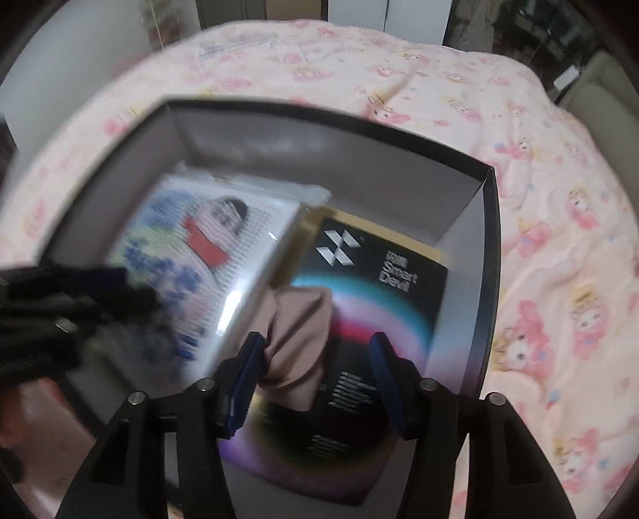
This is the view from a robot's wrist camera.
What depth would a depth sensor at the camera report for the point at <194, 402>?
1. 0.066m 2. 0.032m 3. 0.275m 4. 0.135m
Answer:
1.
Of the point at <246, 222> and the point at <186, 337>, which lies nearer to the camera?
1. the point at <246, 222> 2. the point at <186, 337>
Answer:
2.
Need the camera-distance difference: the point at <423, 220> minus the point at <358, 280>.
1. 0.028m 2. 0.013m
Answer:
1.
